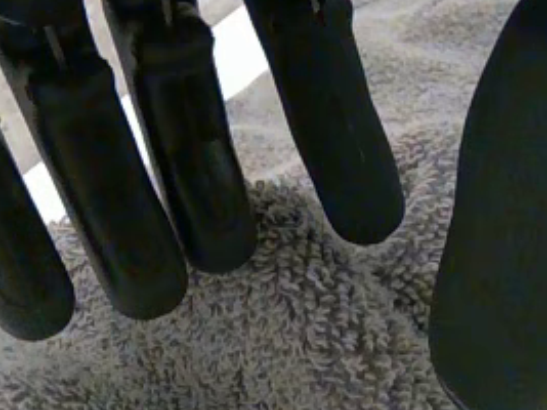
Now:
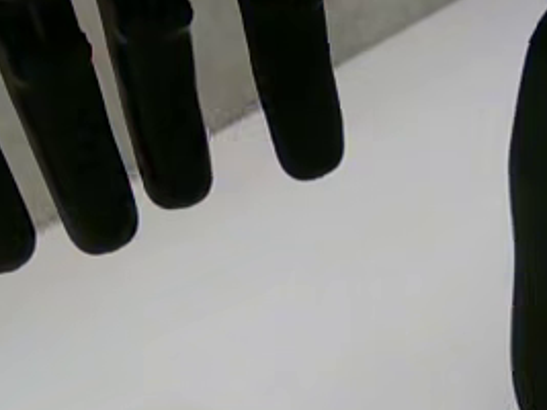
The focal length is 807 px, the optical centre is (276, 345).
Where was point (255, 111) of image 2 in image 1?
hidden
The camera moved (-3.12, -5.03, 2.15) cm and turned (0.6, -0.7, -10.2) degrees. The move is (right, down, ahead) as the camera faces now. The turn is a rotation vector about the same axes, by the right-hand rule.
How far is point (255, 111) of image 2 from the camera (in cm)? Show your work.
In image 1: hidden, so can't triangulate
Depth ≈ 69.3 cm
